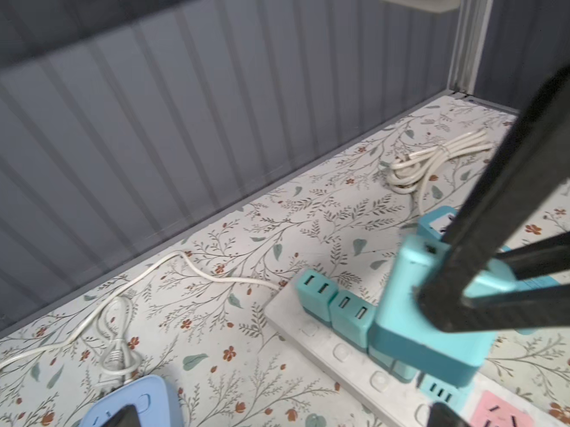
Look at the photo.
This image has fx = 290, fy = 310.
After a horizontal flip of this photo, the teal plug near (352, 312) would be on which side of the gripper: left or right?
Left
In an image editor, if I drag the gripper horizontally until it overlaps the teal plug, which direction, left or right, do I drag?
Right
